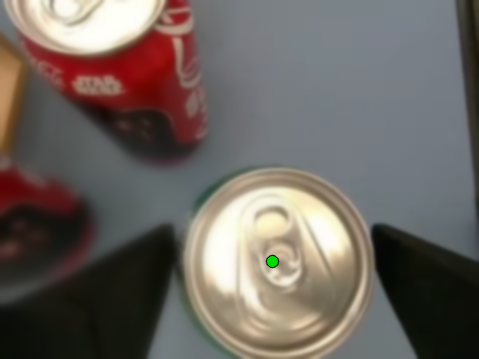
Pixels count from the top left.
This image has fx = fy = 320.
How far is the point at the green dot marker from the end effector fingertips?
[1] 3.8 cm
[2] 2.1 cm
[2] 2.1 cm
